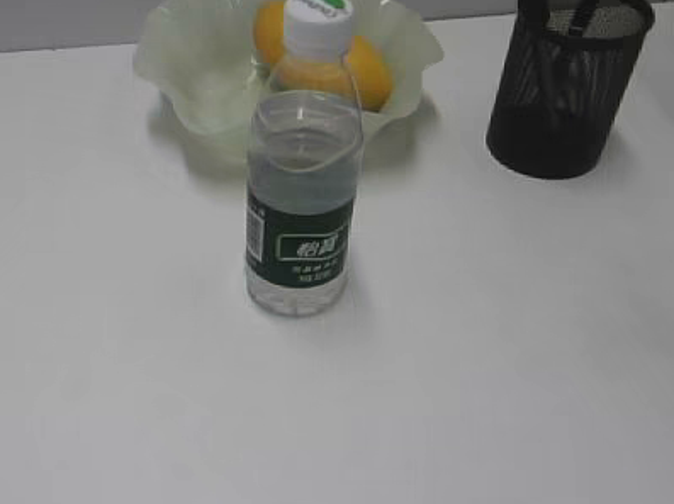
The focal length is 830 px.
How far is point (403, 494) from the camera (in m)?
0.403
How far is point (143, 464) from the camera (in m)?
0.413
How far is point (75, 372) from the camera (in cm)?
45.1
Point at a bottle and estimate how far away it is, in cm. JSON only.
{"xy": [304, 150], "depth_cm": 40.2}
